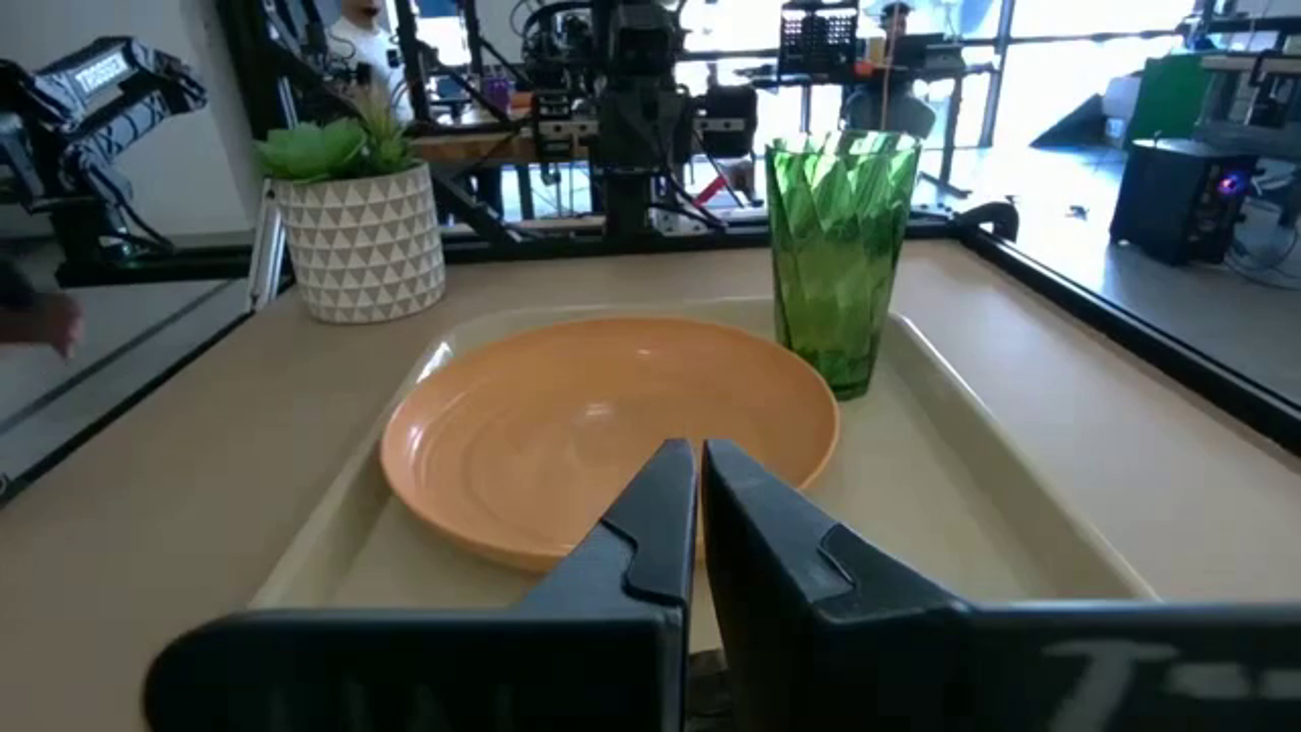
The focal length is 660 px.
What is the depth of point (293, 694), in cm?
3.4
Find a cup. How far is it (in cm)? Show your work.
Position in the image: (842, 173)
Opposite edges: (843, 131), (843, 399)
Size in pixels = 399 − 131 = 268 px
Actual size ≈ 16.7 cm
Depth = focal length × actual size / size in pixels = 660 × 16.7 / 268 = 41.1 cm
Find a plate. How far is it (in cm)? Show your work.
Position in the image: (525, 430)
Opposite edges: (400, 493), (807, 366)
Size in pixels = √((807 − 400)² + (493 − 366)²) = 426 px
Actual size ≈ 24.0 cm
Depth = focal length × actual size / size in pixels = 660 × 24.0 / 426 = 37.2 cm
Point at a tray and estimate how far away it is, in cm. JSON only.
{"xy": [932, 486], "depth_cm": 34.8}
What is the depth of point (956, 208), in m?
0.758
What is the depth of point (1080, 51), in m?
4.575
